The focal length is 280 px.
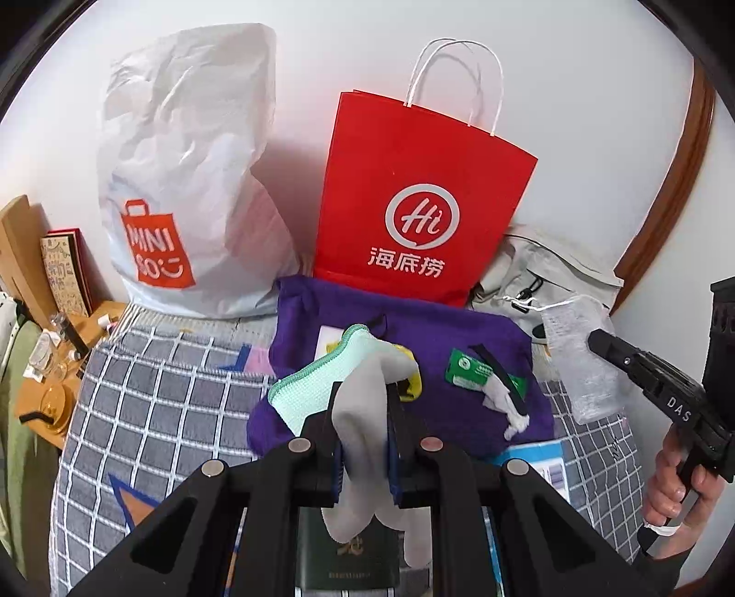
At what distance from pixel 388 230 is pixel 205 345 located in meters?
0.254

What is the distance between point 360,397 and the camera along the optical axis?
8.7 cm

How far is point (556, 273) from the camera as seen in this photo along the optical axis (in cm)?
35.7

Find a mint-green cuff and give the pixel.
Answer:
[312,389]

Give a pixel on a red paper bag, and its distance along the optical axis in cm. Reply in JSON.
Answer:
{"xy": [423, 198], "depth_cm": 28.0}

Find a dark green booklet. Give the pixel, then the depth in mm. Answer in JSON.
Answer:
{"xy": [345, 560], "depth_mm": 146}

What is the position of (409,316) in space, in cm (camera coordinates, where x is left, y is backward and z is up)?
(-6.5, -38.9, 0.4)

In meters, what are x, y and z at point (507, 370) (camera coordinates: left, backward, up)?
(-0.206, -0.362, -0.073)

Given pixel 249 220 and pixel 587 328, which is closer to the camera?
pixel 587 328

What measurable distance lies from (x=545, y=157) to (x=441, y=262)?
0.910 feet

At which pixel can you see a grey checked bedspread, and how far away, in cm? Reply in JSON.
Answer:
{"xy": [161, 404], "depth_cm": 23.8}

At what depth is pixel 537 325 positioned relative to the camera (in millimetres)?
405

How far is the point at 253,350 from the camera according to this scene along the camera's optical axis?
1.031ft

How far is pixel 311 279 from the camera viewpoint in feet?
1.169

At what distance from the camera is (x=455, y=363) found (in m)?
0.363

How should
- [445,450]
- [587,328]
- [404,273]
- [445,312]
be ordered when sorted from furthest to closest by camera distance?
[445,312]
[404,273]
[587,328]
[445,450]

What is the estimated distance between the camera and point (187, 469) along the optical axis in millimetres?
206

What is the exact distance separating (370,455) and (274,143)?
393 mm

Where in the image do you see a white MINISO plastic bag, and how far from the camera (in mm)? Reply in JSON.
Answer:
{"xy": [184, 184], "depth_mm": 174}

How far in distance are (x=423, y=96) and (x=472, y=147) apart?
133 mm

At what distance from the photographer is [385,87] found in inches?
10.82

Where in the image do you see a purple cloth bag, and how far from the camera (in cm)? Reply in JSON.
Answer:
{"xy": [460, 331], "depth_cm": 40.2}

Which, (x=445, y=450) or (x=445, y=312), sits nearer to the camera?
(x=445, y=450)
